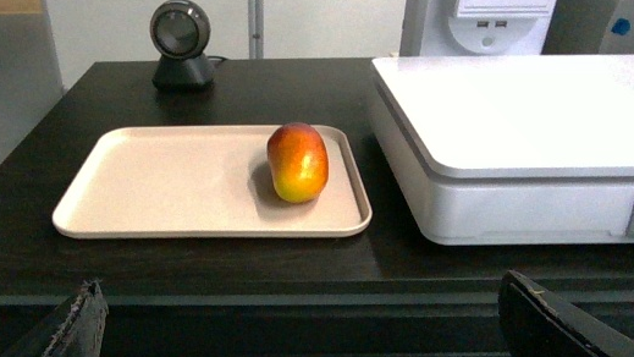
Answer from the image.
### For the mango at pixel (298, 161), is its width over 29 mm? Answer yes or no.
yes

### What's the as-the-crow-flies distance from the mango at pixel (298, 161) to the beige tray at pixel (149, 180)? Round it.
Roughly 17 cm.

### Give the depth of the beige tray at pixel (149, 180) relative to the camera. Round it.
About 54 cm from the camera.

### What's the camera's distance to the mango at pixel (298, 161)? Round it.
Roughly 47 cm from the viewpoint.

